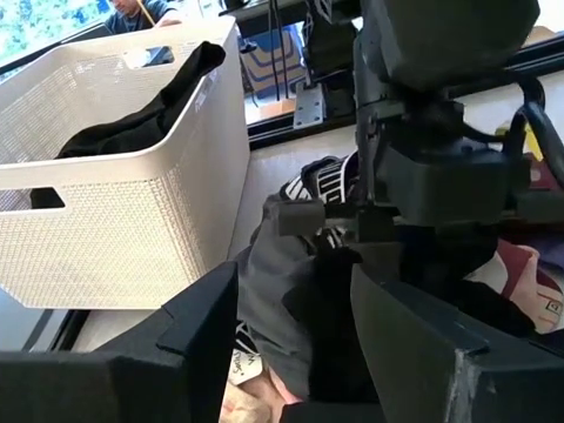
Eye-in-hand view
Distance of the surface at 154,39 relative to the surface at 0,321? 2119 mm
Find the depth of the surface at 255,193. 567 mm
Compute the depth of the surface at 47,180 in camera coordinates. 291 mm
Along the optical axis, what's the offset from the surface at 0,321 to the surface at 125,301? -1527 mm
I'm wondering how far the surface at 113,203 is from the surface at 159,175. 54 mm
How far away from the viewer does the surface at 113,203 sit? 305 mm
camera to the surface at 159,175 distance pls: 286 mm
